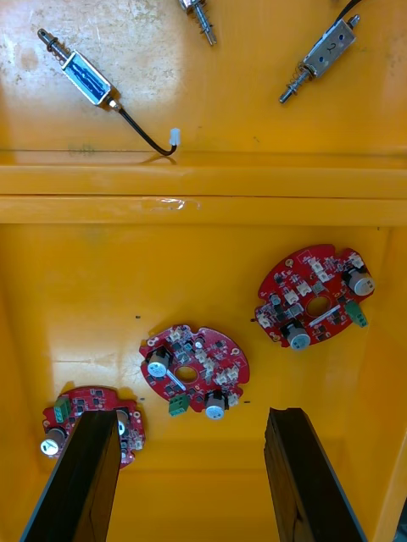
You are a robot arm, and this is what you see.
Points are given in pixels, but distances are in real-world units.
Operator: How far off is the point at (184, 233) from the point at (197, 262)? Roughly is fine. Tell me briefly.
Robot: 1 inch or so.
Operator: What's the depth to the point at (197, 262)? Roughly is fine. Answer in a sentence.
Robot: That's 10 inches.
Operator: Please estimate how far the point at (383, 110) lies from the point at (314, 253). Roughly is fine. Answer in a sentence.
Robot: It's about 4 inches.
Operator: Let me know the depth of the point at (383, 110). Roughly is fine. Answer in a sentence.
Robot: The point at (383, 110) sits about 9 inches away.
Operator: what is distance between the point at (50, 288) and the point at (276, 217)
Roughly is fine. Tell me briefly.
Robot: About 7 inches, straight-line.
